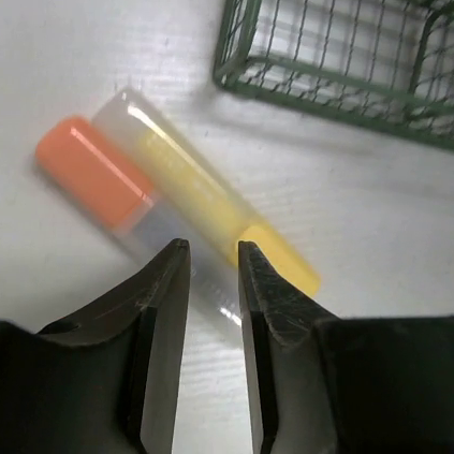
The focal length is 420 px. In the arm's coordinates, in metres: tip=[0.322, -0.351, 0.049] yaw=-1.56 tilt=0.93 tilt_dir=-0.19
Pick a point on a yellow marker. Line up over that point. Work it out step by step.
Yellow marker: at (222, 217)
Where the gripper would land: (199, 242)
Gap right in the picture ~ 0.009 m
Gap up in the picture ~ 0.011 m
Picture right, in the arm's axes = (cos(yaw), sin(yaw)) = (cos(-1.56), sin(-1.56)) = (0.011, -1.000)
Picture up, in the arm's axes = (-sin(yaw), cos(yaw)) = (1.000, 0.011)
Move = gap right * picture right + gap up * picture up = 0.009 * (0.011, -1.000) + 0.011 * (1.000, 0.011) = (0.011, -0.009) m
Goal = tip + move = (0.322, -0.351) + (0.011, -0.009) = (0.333, -0.360) m
Distance to move = sqrt(0.011**2 + (-0.009)**2) = 0.014 m
Lined up before the move (within 0.02 m)? 0.014 < 0.02, so yes
